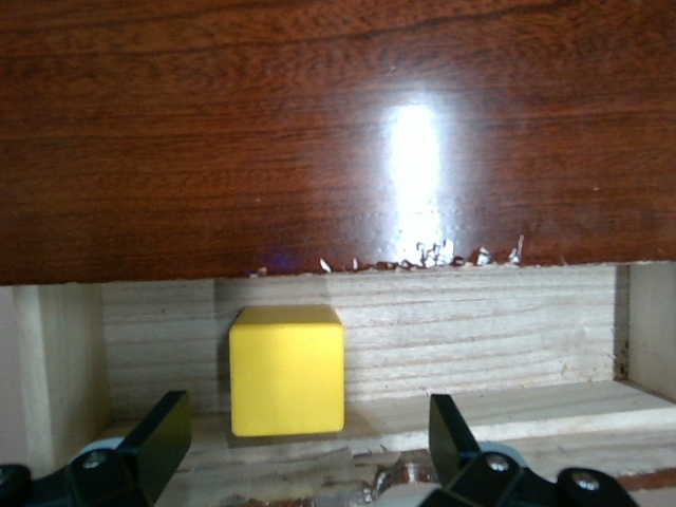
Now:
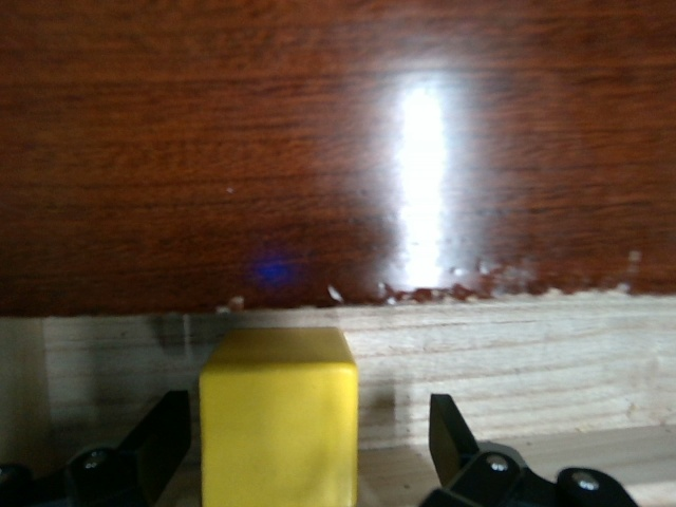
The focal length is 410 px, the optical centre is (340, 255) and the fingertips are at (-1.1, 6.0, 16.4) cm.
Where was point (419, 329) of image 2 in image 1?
[394, 305]
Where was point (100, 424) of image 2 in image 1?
[145, 381]
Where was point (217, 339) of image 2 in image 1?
[235, 314]
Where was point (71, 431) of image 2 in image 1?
[123, 387]
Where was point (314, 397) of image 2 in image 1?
[312, 347]
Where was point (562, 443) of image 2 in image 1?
[508, 394]
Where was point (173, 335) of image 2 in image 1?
[202, 311]
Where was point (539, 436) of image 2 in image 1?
[491, 391]
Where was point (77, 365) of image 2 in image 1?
[128, 335]
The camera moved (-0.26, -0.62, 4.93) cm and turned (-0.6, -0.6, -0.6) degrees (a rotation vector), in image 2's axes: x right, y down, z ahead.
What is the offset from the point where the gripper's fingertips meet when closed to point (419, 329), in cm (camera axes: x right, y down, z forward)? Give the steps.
Same point in image 1: (394, 305)
Lens distortion: small
Corrected for the turn = (394, 305) rotated by (0.6, 0.6, 0.6) degrees = (398, 301)
Disparity in y = 301 - 329 = -28 px
Pixels from centre = 301 - 255 = 46 px
Depth = (focal length · move down - pixels from centre · move ahead) / disparity = (410 · (-0.62) - 46 · 4.93) / (-28) = (-254.2 - 226.78) / (-28) = -480.98 / (-28) = 17.2 cm
Right of the camera = (x - centre x) · depth / focal length = (419 - 340) · 17.2 / 410 = 3.3 cm
Down from the camera = (y - centre y) · depth / focal length = (329 - 255) · 17.2 / 410 = 3.1 cm
Offset = (right, down, depth) - fingertips = (3.3, 3.1, 17.2) - (-1.1, 6.0, 16.4) = (4.4, -2.9, 0.8) cm
If I closed now, would that point be between the fingertips? no
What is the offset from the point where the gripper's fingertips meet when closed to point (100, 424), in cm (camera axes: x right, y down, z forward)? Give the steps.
Same point in image 1: (145, 381)
Lens distortion: small
Corrected for the turn = (145, 381) rotated by (0.6, 0.6, 0.6) degrees = (150, 374)
Disparity in x = 150 - 100 = 50 px
Pixels from centre = 150 - 340 = -190 px
Depth = (focal length · move right - pixels from centre · move ahead) / disparity = (410 · (-0.26) - (-190) · 4.93) / 50 = (-106.6 - (-936.7)) / 50 = 830.1 / 50 = 16.6 cm
Right of the camera = (x - centre x) · depth / focal length = (100 - 340) · 16.6 / 410 = -9.7 cm
Down from the camera = (y - centre y) · depth / focal length = (424 - 255) · 16.6 / 410 = 6.8 cm
Offset = (right, down, depth) - fingertips = (-9.7, 6.8, 16.6) - (-1.1, 6.0, 16.4) = (-8.6, 0.8, 0.2) cm
If I closed now, would that point be between the fingertips? no
